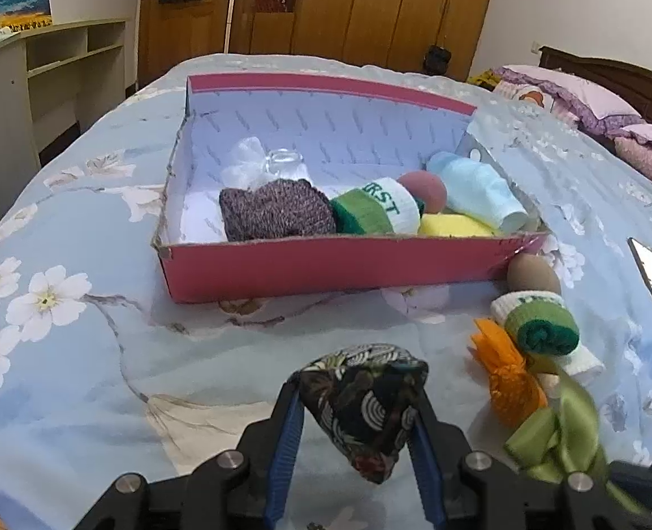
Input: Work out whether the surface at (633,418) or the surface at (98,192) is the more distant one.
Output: surface at (98,192)
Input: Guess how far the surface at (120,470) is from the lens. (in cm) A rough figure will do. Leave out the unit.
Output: 12
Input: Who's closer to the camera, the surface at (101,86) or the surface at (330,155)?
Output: surface at (330,155)
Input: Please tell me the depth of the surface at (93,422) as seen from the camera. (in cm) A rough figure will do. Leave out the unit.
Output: 13
